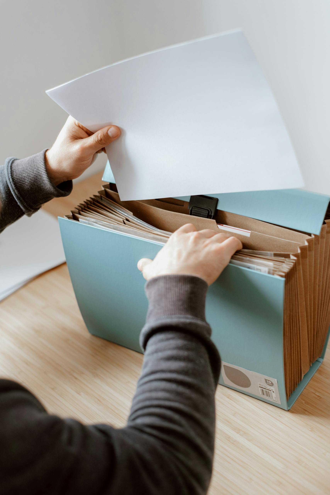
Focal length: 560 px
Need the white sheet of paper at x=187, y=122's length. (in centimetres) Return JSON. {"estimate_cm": 28.6}
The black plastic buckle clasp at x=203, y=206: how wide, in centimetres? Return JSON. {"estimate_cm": 3.7}
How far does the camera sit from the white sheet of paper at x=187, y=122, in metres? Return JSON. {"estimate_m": 0.658}
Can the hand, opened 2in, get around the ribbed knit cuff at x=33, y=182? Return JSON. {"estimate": false}
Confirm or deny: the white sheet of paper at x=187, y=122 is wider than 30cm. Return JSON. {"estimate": false}
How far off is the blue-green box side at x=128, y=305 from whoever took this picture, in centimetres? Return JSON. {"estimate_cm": 77.4}
